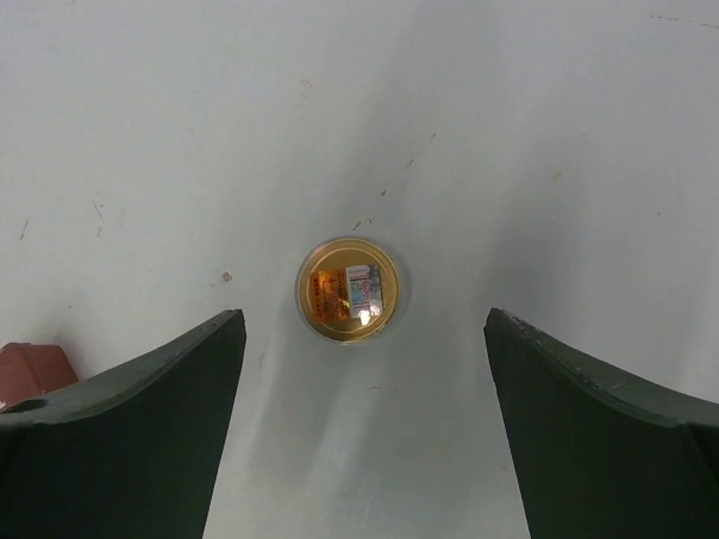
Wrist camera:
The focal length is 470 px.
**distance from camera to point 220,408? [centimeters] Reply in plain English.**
Point 220,408 is at a depth of 12.7 centimeters.

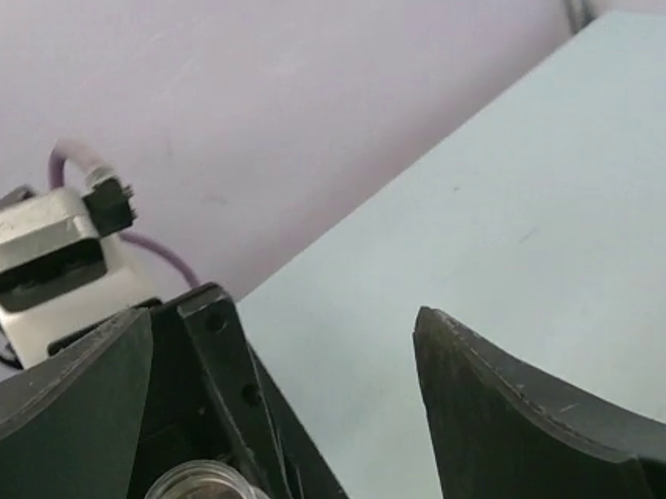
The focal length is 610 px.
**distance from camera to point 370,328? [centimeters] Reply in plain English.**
Point 370,328 is at a depth of 68.8 centimeters.

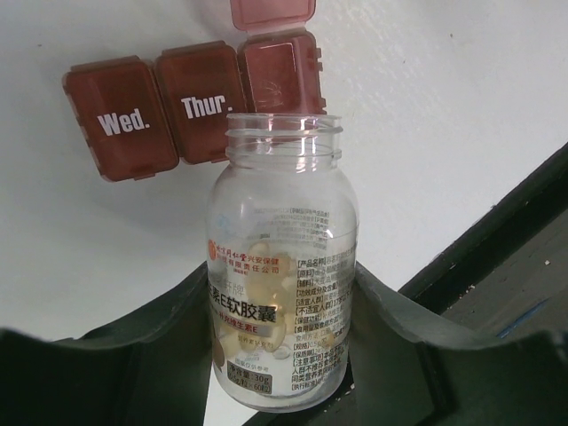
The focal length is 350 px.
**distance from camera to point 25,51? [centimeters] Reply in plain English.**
Point 25,51 is at a depth of 12.1 centimeters.

